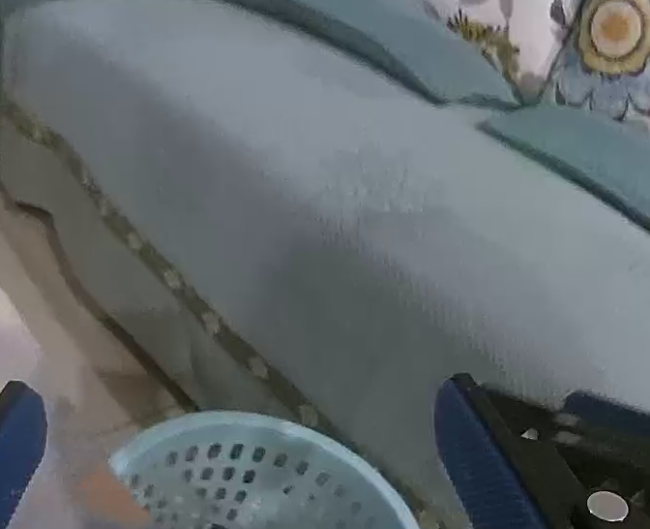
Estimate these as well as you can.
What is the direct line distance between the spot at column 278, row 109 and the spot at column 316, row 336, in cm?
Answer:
25.9 cm
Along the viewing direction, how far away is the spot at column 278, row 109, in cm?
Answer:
65.0 cm
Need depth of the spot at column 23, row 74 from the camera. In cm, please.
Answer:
87.2 cm
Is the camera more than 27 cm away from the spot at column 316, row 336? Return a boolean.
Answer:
True
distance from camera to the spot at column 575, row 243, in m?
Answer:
0.581 m
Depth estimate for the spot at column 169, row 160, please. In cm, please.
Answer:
65.3 cm
